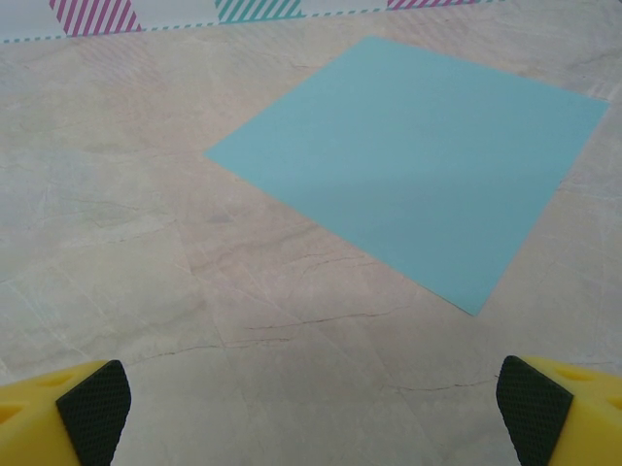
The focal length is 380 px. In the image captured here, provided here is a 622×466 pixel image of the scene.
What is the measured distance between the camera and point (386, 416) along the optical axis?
0.482 feet

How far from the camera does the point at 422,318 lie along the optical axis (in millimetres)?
170

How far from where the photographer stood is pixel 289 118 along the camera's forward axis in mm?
269

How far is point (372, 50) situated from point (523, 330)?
0.253 metres

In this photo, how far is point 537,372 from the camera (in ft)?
0.253

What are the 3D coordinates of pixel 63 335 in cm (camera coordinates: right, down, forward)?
(-11.6, 4.8, 18.1)

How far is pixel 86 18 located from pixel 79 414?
0.458 metres

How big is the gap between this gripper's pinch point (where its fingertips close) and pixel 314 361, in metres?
0.072

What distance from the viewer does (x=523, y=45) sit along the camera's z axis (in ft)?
0.995

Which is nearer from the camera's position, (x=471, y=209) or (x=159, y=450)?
(x=159, y=450)

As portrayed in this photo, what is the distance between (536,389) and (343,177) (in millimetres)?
167

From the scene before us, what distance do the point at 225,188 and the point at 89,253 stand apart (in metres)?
0.084

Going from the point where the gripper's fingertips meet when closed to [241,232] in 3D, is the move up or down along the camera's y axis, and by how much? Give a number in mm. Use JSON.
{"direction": "up", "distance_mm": 36}

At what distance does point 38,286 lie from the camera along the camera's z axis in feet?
0.656

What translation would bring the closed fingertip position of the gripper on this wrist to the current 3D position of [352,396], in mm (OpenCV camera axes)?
(17, 30, 60)

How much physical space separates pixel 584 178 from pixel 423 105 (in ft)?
0.358

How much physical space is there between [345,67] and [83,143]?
0.681ft

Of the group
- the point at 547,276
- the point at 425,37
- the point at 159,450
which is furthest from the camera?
the point at 425,37

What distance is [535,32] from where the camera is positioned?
1.027 ft

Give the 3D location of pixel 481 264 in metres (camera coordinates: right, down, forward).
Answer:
(0.085, 0.015, 0.184)

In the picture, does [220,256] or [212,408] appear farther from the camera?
[220,256]

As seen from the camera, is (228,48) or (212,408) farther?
(228,48)

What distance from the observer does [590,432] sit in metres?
0.063

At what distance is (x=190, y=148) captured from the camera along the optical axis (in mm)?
260

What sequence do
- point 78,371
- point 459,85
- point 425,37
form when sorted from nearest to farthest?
point 78,371
point 459,85
point 425,37

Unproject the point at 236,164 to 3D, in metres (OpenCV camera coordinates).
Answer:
(-0.045, -0.045, 0.245)

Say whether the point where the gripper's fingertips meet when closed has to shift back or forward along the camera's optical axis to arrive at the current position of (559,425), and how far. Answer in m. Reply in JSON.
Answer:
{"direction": "back", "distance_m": 0.022}
